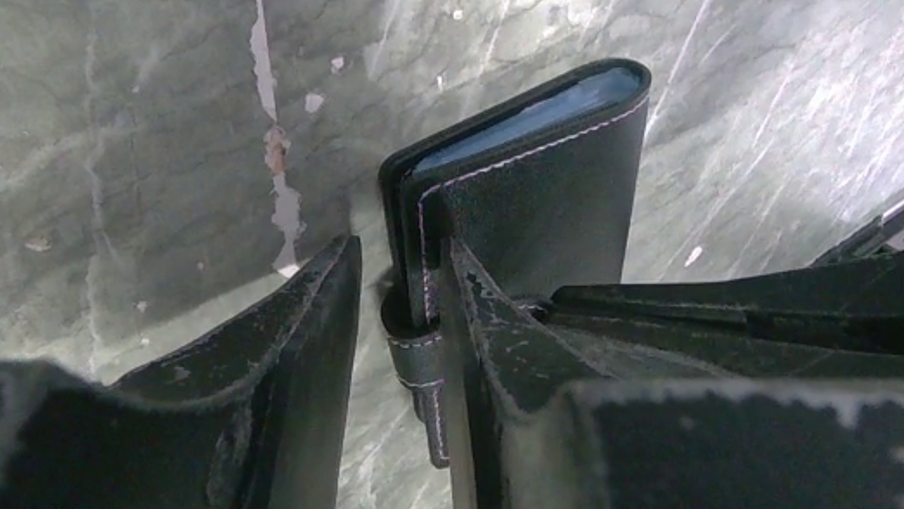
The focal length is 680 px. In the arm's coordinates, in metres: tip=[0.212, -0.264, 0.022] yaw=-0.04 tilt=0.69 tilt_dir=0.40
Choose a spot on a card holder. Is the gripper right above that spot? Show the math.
Card holder: at (529, 179)
Going straight down, the gripper lands at: (430, 254)
Error right in the image: about 0.027 m
Error up in the image: about 0.011 m
Image right, in the arm's axes = (cos(yaw), sin(yaw)) = (cos(-0.04), sin(-0.04)) = (0.999, -0.040)
Image up, in the arm's axes = (-sin(yaw), cos(yaw)) = (0.040, 0.999)
Move = error right * image right + error up * image up = 0.027 * (0.999, -0.040) + 0.011 * (0.040, 0.999) = (0.027, 0.010) m
New position = tip + move = (0.212, -0.264) + (0.027, 0.010) = (0.239, -0.254) m
Length of the move = sqrt(0.027^2 + 0.010^2) = 0.029 m
Lined up (within 0.02 m)? 0.029 >= 0.02, so no
